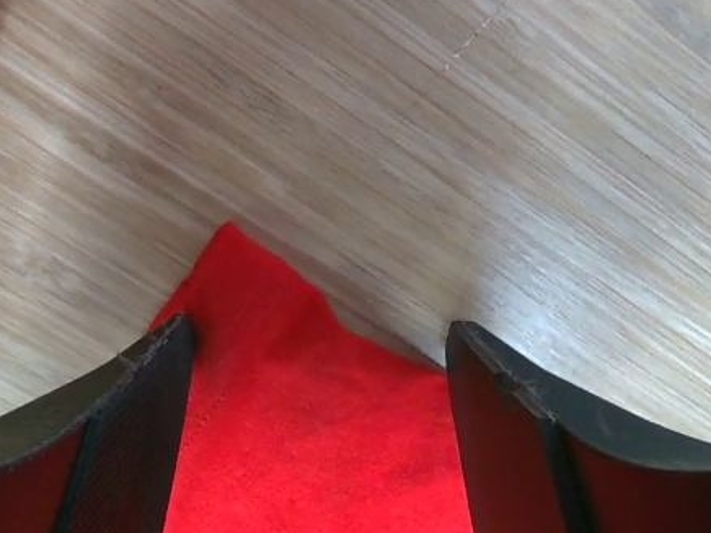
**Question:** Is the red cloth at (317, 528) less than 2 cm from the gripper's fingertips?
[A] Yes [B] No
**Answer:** [B] No

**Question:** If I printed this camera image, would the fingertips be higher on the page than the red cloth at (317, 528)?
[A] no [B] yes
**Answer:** [B] yes

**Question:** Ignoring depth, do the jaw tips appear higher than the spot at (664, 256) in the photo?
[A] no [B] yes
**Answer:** [A] no

